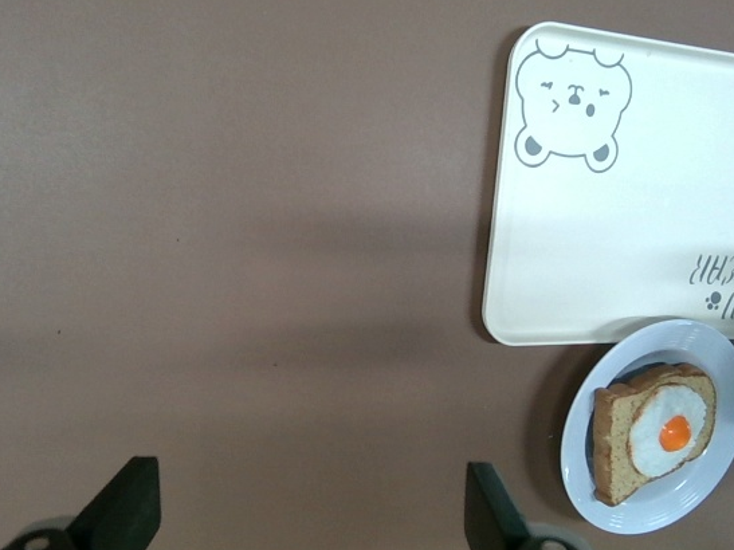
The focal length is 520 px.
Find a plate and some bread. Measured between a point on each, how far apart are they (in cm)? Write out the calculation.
Plate: at (662, 501), depth ≈ 52.5 cm
Bread: at (620, 403), depth ≈ 45.9 cm
Gap across the image ≈ 13.8 cm
Depth gap = 52.5 - 45.9 = 6.6 cm
Total distance = sqrt(gap across the image^2 + depth gap^2) = sqrt(13.8^2 + 6.6^2) = 15.3 cm
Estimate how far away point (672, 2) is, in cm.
45.0
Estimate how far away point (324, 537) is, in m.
0.457
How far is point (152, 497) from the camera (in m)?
0.147
